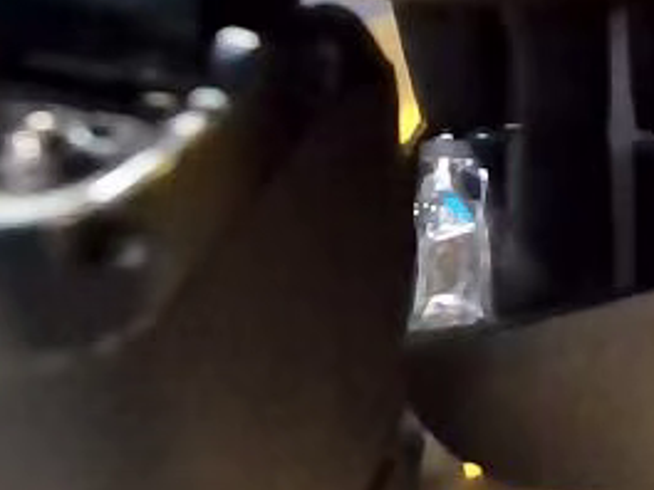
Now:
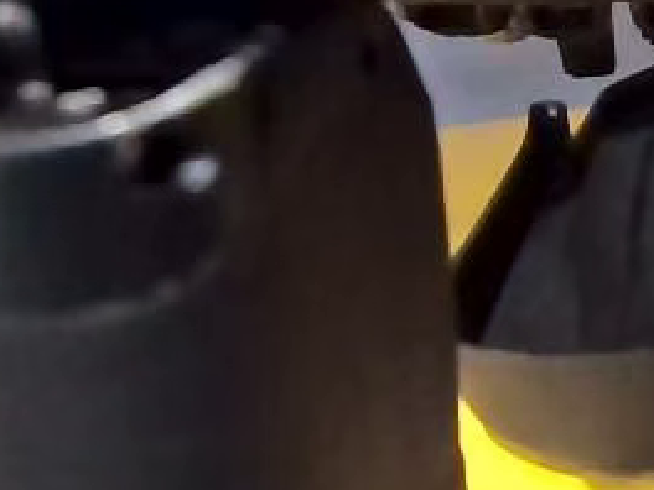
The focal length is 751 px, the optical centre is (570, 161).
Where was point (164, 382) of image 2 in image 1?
on the gripper
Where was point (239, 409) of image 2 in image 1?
on the gripper
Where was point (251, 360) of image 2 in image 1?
on the gripper
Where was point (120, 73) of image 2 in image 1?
on the gripper
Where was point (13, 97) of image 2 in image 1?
on the gripper
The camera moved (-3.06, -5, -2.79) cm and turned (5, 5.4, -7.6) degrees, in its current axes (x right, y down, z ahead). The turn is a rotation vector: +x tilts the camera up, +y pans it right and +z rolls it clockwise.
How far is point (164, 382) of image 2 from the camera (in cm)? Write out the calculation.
Match in image 1: it moves with the camera, so can't triangulate
Depth ≈ 4.7 cm
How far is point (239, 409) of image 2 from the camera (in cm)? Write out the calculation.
Match in image 1: it moves with the camera, so can't triangulate
Depth ≈ 5.0 cm
